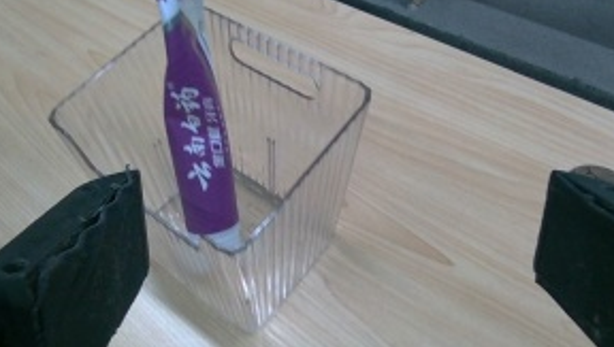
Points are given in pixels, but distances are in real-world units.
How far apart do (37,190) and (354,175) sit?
207 mm

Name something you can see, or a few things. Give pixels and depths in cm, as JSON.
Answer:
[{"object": "tube", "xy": [197, 135], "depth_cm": 22.2}, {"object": "bin", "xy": [320, 173], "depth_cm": 18.4}]

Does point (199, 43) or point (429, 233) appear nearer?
point (199, 43)

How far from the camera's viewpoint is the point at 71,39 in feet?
1.277

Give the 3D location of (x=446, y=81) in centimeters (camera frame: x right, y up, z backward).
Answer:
(11.1, 7.3, -36.7)

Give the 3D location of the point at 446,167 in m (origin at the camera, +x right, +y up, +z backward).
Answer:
(0.095, 0.004, -0.315)

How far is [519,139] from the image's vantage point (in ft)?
1.087

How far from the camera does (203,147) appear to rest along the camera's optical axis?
0.224 meters

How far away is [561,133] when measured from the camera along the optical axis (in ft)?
1.102

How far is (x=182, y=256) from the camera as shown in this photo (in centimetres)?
20.6

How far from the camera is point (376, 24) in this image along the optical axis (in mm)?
409

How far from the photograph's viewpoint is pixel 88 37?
391 millimetres

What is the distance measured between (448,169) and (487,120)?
0.059 meters

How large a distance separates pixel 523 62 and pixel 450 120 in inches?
43.34

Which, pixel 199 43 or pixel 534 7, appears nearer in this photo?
pixel 199 43

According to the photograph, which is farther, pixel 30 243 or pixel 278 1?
pixel 278 1

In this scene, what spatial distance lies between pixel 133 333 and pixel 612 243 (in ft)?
0.761

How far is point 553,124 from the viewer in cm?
34.1
